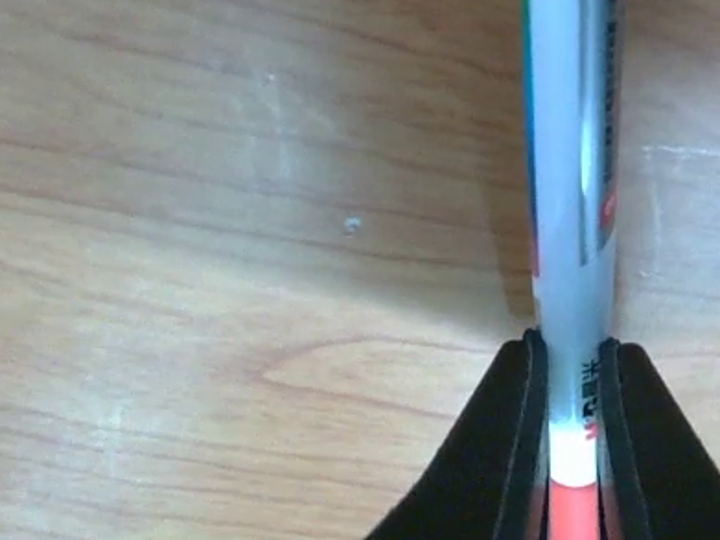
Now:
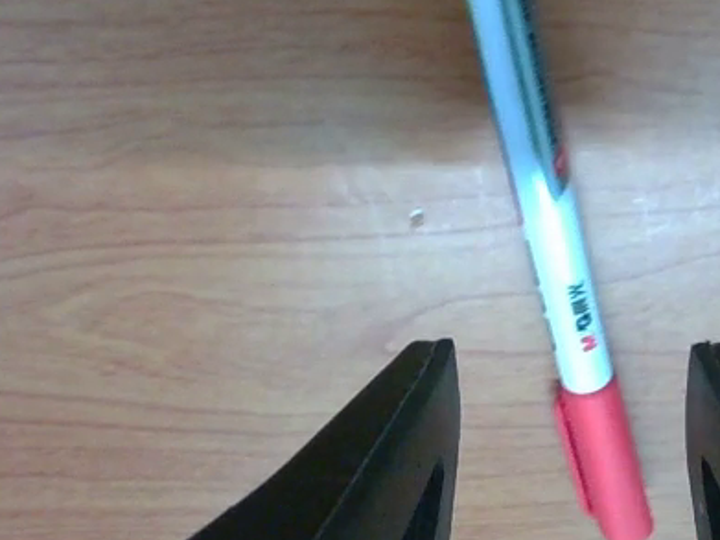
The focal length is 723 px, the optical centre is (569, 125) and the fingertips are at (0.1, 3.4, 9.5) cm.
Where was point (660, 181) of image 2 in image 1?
[686, 257]
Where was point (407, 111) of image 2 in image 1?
[371, 87]
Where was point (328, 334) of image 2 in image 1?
[187, 345]
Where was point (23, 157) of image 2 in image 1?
out of view
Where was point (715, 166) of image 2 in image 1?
out of view
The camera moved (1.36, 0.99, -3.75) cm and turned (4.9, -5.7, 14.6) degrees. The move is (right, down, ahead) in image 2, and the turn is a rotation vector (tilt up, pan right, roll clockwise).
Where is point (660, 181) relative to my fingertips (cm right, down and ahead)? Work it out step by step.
In image 1: (686, 257)
Lens distortion: small
Without the rotation = (686, 257) rotated by (-4.9, 5.7, -14.6) degrees = (802, 281)
Parallax in x = 802 - 660 = 142 px
Pixels from centre = 802 - 569 = 233 px
Depth = (focal length * move right - pixels from centre * move ahead) / parallax = (723 * 1.36 - 233 * (-3.75)) / 142 = (983.28 - (-873.75)) / 142 = 1857.03 / 142 = 13.1 cm
Right of the camera = (x - centre x) * depth / focal length = (660 - 569) * 13.1 / 723 = 1.6 cm
Down from the camera = (y - centre y) * depth / focal length = (181 - 125) * 13.1 / 723 = 1.0 cm
From the fingertips = (right, down, depth) - fingertips = (1.6, 1.0, 13.1) - (0.1, 3.4, 9.5) = (1.5, -2.4, 3.6) cm
Between the fingers? no
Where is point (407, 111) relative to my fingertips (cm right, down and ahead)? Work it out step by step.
In image 1: (371, 87)
Lens distortion: small
Without the rotation = (371, 87) rotated by (-4.9, 5.7, -14.6) degrees = (450, 190)
Parallax in y = 190 - 111 = 79 px
Pixels from centre = 190 - 125 = 65 px
Depth = (focal length * move down - pixels from centre * move ahead) / parallax = (723 * 0.99 - 65 * (-3.75)) / 79 = (715.77 - (-243.75)) / 79 = 959.52 / 79 = 12.1 cm
Right of the camera = (x - centre x) * depth / focal length = (407 - 569) * 12.1 / 723 = -2.7 cm
Down from the camera = (y - centre y) * depth / focal length = (111 - 125) * 12.1 / 723 = -0.2 cm
From the fingertips = (right, down, depth) - fingertips = (-2.7, -0.2, 12.1) - (0.1, 3.4, 9.5) = (-2.8, -3.6, 2.6) cm
Between the fingers? no
